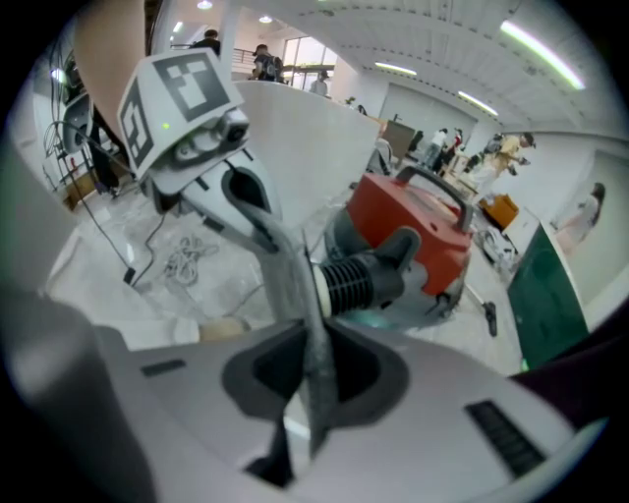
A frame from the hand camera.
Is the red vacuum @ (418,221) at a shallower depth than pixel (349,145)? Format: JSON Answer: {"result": true}
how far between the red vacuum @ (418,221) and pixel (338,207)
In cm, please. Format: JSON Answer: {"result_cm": 89.5}
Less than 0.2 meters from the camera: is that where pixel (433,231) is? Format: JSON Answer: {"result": true}
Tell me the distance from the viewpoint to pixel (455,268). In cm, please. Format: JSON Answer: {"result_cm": 13.6}
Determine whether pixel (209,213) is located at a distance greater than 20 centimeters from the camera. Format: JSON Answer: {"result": false}
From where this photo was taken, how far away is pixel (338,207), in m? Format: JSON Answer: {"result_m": 0.994}
